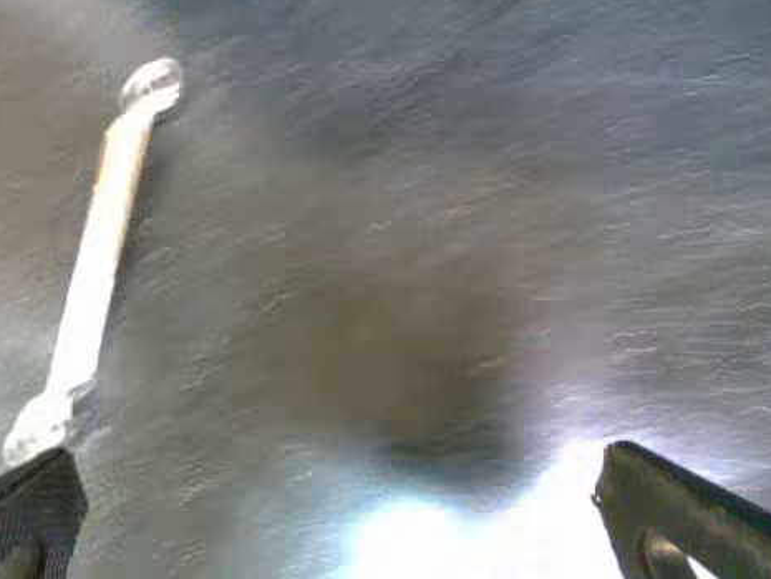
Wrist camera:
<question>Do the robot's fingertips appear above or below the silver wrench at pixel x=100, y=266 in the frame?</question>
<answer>below</answer>
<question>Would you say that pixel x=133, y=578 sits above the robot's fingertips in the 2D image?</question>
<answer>no</answer>
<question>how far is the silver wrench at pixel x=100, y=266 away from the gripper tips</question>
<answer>20.5 cm</answer>
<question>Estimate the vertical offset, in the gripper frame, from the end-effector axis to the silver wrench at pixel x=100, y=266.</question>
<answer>3.6 cm down</answer>
